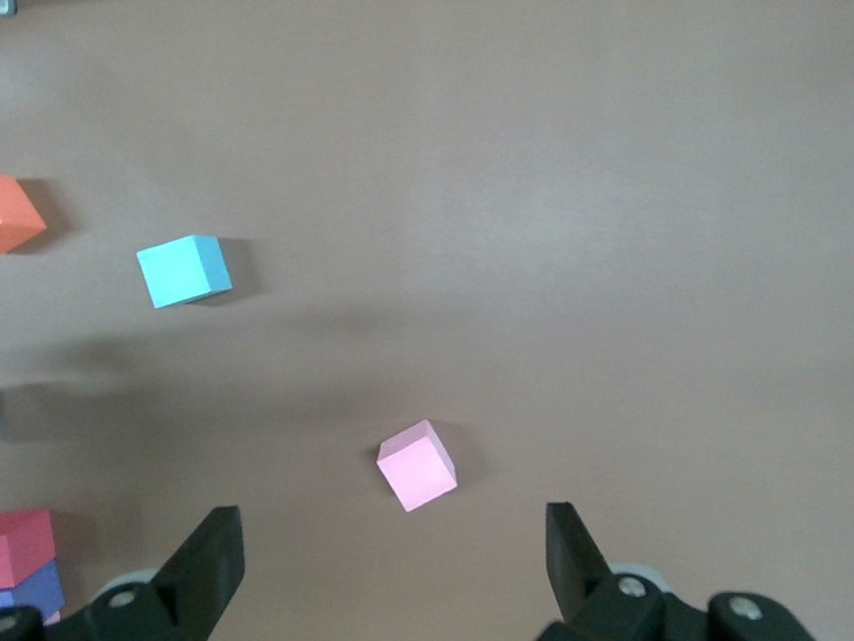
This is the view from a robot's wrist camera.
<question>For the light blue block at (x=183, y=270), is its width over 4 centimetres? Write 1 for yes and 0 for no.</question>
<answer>1</answer>
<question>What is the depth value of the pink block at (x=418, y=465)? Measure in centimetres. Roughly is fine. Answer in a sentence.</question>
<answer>The estimated depth of the pink block at (x=418, y=465) from the camera is 52 centimetres.</answer>
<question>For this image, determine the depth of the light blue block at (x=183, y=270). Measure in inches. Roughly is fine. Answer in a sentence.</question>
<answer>The light blue block at (x=183, y=270) has a depth from the camera of 20 inches.</answer>
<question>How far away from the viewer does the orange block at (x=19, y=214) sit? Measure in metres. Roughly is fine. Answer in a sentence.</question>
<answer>From where the picture was taken, the orange block at (x=19, y=214) is about 0.53 metres away.</answer>
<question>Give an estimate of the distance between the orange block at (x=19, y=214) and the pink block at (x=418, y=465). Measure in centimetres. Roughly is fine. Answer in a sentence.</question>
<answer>The actual distance between the orange block at (x=19, y=214) and the pink block at (x=418, y=465) is close to 48 centimetres.</answer>
